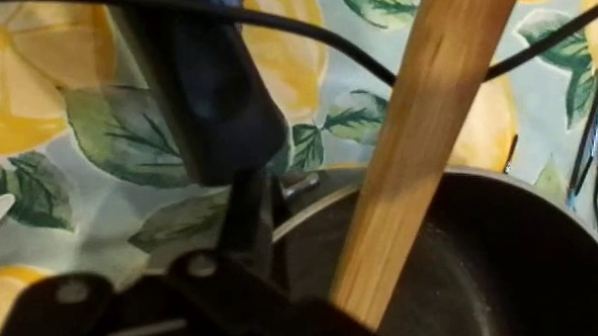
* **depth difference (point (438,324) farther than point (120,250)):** 4.8 cm
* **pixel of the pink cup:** Not in the image
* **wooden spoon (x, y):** (448,33)
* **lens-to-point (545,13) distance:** 34.0 cm
